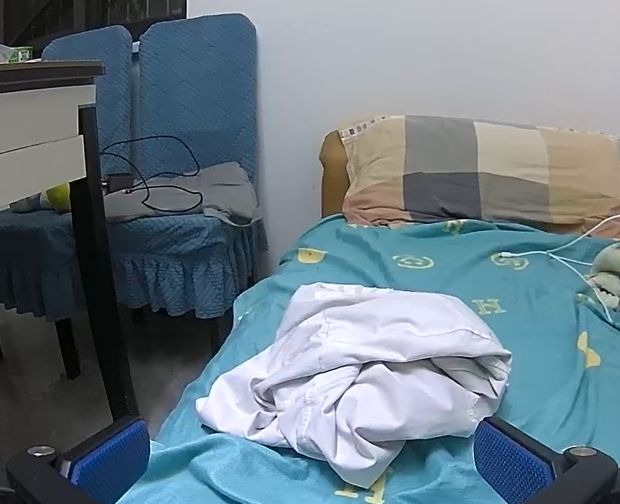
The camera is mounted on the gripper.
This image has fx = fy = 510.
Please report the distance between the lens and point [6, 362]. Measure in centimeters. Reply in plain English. Along the camera's viewing axis, point [6, 362] is 124.1 centimeters out.
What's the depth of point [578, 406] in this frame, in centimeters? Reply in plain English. Seen from the camera, point [578, 406] lies at a depth of 44.2 centimeters.
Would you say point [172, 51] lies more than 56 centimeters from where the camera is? Yep.
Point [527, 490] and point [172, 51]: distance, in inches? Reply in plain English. The vector from point [527, 490] to point [172, 51] has a length of 56.7 inches.
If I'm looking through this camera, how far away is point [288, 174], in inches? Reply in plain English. Point [288, 174] sits 55.4 inches from the camera.
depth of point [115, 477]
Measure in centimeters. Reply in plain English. From where the picture was taken, point [115, 477] is about 10.8 centimeters away.
